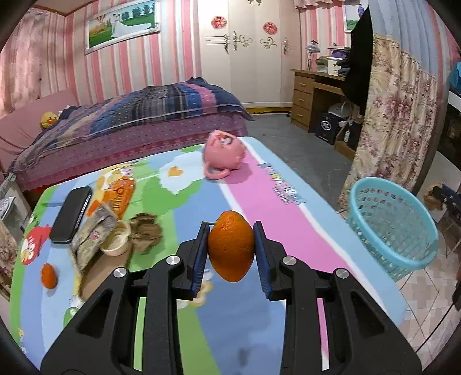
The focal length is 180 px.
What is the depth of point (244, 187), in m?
0.333
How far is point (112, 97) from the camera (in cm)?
211.7
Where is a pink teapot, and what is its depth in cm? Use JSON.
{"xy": [223, 152], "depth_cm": 34.2}
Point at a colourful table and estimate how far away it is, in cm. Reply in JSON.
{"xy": [276, 202], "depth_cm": 29.7}
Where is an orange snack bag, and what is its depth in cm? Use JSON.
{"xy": [118, 193], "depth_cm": 31.0}
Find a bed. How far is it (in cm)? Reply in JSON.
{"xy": [129, 121], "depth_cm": 90.2}
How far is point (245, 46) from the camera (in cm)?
190.9
